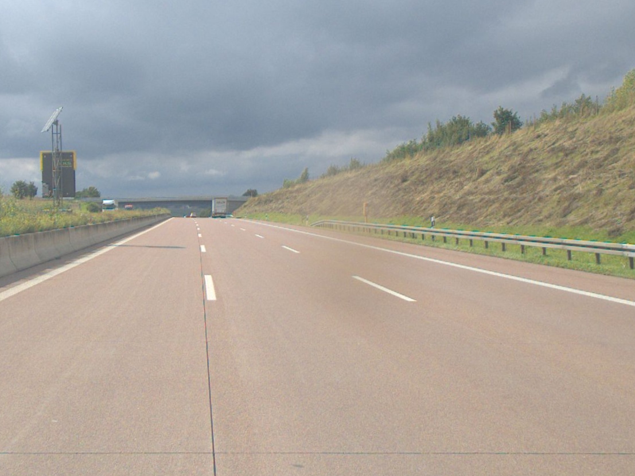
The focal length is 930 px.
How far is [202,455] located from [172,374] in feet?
8.85

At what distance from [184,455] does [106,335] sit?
5.40 m

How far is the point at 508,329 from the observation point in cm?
1226

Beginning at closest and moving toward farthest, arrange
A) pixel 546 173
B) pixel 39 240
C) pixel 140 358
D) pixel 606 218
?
pixel 140 358
pixel 39 240
pixel 606 218
pixel 546 173

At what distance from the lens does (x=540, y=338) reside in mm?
11418

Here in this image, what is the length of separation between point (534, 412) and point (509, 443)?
1.13 m

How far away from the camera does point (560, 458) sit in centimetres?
600

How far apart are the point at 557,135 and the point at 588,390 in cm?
5422

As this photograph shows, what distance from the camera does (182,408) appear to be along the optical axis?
7.10 m

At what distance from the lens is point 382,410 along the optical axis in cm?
700

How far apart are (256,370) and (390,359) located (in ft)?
5.12

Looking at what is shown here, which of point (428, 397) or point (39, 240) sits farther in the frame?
point (39, 240)

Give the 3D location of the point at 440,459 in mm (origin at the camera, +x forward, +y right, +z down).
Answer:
(5822, 752, 1294)

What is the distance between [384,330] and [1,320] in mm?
5072

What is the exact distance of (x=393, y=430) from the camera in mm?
6489

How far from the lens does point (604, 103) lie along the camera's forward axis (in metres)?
58.0

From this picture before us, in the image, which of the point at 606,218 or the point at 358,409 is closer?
the point at 358,409

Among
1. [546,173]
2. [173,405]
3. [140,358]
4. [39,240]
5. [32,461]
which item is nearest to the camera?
[32,461]

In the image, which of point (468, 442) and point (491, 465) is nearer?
point (491, 465)

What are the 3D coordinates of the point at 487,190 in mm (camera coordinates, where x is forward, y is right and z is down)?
(59102, 10652, -2861)

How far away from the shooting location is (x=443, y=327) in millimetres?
12213

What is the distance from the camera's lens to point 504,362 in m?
9.63

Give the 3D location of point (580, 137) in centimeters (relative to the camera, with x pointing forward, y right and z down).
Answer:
(5530, 1526, -560)
